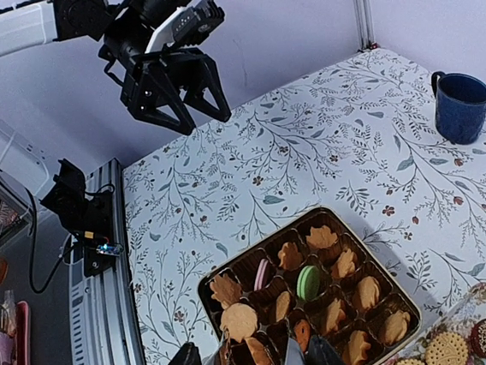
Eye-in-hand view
(1) Facing the lens head-on, would the floral cloth seen at (346, 140) be off to your left or right?
Solution: Left.
(2) Turn this photo upside down. Is the gripper then to the left or right of the round golden cookie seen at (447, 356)?
Solution: Right.
